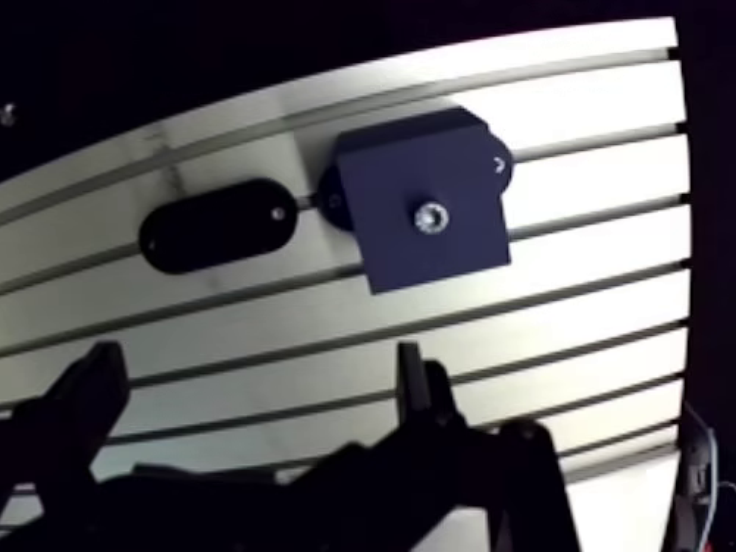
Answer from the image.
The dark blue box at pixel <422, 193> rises 3.1 inches from the table.
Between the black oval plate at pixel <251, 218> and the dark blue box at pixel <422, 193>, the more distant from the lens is the black oval plate.
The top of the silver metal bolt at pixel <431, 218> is 3.1 inches above the table.
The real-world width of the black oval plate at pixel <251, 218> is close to 1.7 inches.
